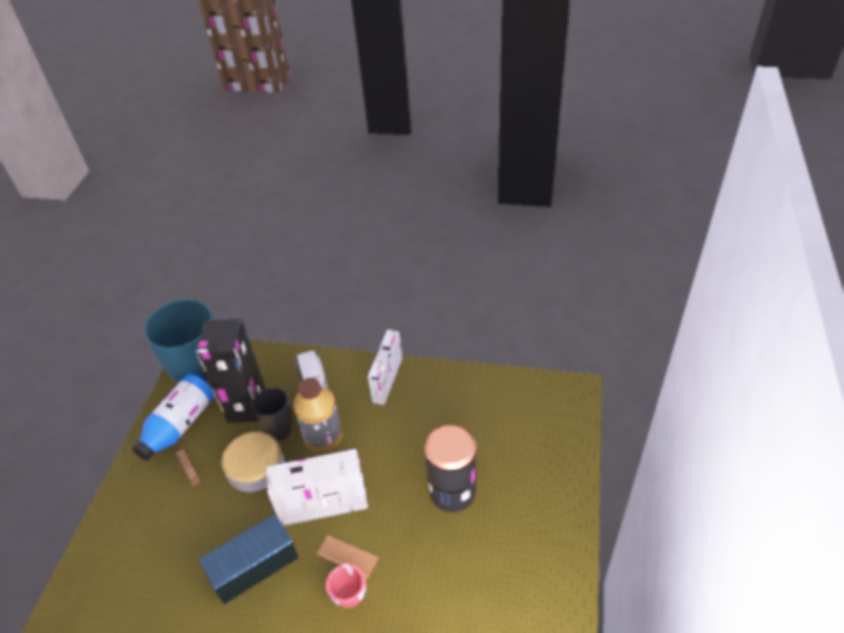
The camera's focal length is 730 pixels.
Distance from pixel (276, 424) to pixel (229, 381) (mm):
91 mm
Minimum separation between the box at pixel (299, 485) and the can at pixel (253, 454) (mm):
29 mm
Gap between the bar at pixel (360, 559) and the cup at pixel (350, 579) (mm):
11 mm
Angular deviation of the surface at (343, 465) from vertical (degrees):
90°
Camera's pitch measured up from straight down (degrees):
43°
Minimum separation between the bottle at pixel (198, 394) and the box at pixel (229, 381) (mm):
22 mm
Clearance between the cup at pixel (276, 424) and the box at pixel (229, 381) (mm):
13 mm
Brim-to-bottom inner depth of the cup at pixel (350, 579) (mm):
32 mm
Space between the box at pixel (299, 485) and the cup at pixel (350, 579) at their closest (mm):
93 mm
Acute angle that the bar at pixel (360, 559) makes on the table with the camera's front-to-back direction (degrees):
61°
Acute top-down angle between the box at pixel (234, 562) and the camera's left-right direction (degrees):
34°
